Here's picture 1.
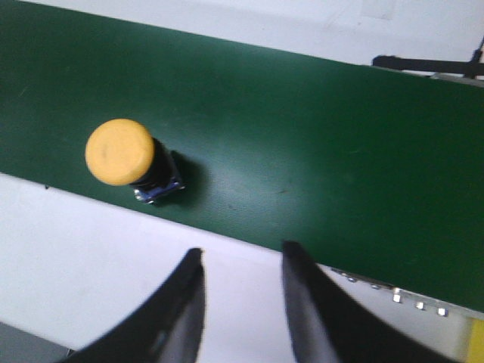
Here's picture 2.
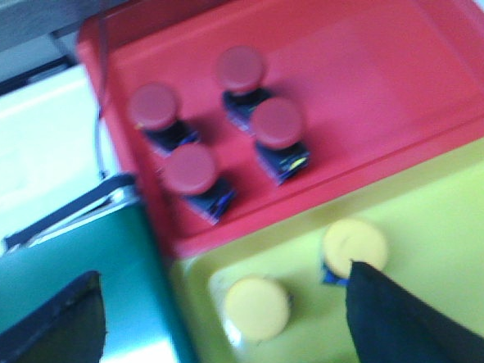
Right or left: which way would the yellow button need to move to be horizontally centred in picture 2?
left
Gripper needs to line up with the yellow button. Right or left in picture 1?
left
